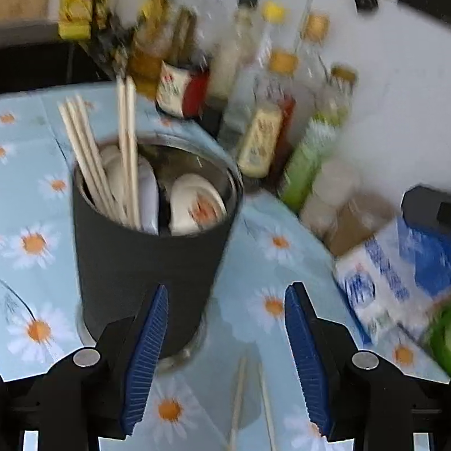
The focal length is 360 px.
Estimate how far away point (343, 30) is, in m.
0.41
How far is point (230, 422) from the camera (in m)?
0.25
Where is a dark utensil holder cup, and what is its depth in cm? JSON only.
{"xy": [119, 262], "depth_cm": 18.6}
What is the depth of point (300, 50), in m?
0.42
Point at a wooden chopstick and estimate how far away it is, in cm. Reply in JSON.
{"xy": [241, 373], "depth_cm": 28.8}
